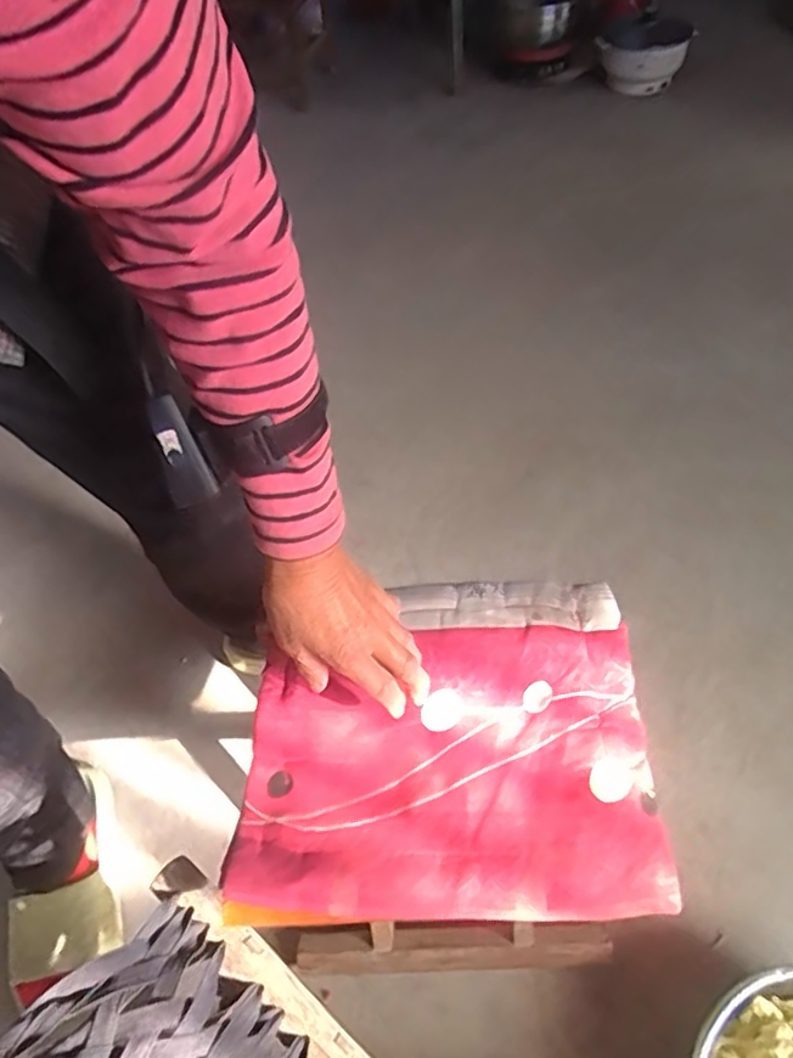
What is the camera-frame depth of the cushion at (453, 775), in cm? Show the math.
Edges: (220, 878), (679, 878)
Actual size across the view ≈ 35.7 cm
Apparent size = 679 - 220 = 459 px
Focal length ≈ 690 px
Distance from the camera = focal length · actual size / apparent size = 690 · 35.7 / 459 = 53.7 cm
